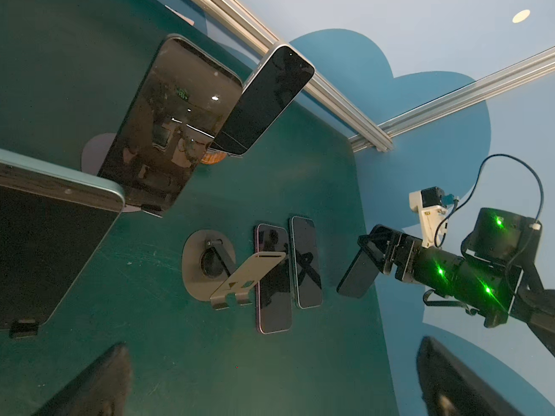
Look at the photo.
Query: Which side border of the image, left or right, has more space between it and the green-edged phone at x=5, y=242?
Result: Right.
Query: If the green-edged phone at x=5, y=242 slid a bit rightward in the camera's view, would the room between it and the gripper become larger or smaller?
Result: Smaller.
